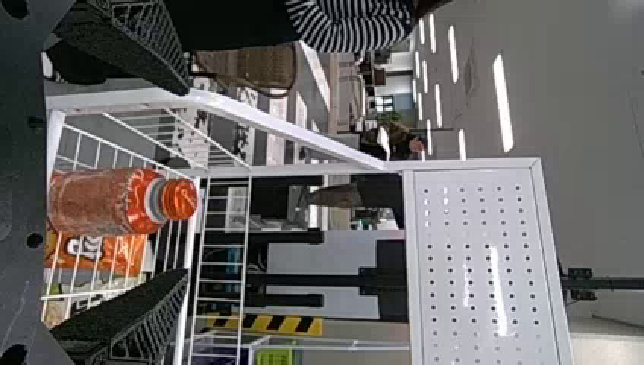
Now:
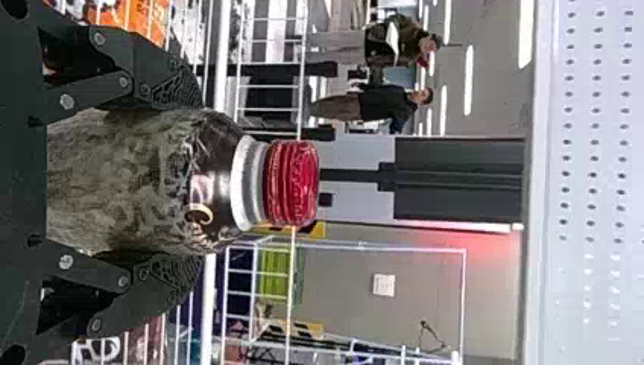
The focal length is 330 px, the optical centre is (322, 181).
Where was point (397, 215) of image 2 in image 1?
[382, 317]
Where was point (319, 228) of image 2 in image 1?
[315, 327]
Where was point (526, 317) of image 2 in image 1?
out of view
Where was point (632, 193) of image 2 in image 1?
[483, 349]
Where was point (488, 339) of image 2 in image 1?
out of view
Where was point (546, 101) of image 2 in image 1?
[414, 276]
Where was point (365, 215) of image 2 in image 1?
[359, 311]
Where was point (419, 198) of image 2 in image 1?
[400, 300]
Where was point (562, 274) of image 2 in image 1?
out of view
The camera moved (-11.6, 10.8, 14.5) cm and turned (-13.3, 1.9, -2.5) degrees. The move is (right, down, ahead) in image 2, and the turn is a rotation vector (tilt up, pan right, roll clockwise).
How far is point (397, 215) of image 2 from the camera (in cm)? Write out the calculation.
Match in image 1: (382, 317)
Lens distortion: small
With the camera's turn undone = (382, 317) rotated by (13.3, -1.9, 2.5) degrees = (363, 235)
Parallax in x = 363 - 397 = -34 px
Pixels from centre = 363 - 322 = 41 px
Depth = (focal length * move right - pixels from centre * move ahead) / parallax = (330 * (-11.6) - 41 * 14.5) / (-34) = (-3828 - 594.5) / (-34) = -4422.5 / (-34) = 130.1 cm
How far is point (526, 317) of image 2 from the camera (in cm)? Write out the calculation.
Match in image 1: out of view, so can't triangulate
Estimated depth: about 32.5 cm
